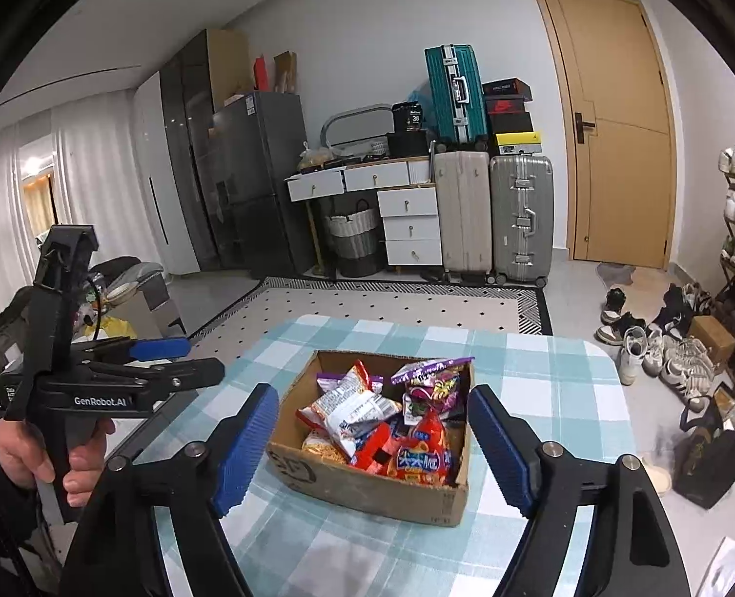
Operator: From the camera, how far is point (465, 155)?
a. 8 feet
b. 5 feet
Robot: b
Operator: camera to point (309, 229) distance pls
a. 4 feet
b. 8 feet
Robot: b
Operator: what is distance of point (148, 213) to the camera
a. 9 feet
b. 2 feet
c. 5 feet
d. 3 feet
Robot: a
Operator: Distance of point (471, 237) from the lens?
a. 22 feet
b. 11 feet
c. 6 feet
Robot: c
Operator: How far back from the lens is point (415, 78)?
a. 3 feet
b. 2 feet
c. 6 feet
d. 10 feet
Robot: c
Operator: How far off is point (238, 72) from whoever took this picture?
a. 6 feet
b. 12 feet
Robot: a
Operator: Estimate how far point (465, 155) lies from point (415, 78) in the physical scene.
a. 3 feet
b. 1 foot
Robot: a
